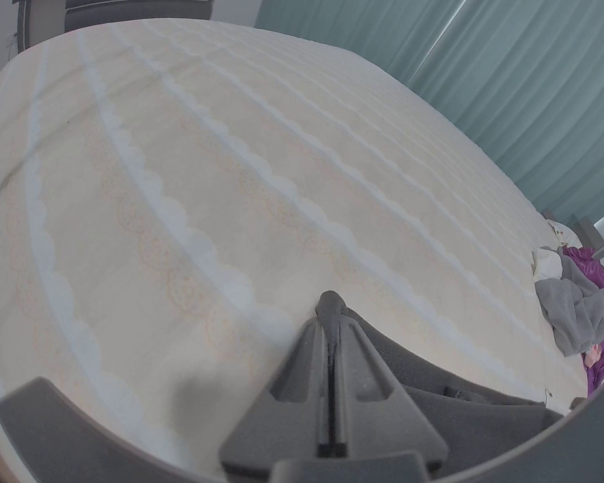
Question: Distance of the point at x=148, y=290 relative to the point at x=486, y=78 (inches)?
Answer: 62.8

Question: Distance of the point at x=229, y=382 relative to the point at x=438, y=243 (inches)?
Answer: 8.2

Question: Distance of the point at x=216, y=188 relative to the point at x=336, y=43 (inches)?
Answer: 69.2

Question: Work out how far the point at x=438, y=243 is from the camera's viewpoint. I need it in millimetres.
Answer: 186

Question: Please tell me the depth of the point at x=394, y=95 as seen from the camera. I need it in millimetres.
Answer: 522

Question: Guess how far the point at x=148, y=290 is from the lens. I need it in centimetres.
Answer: 9.3

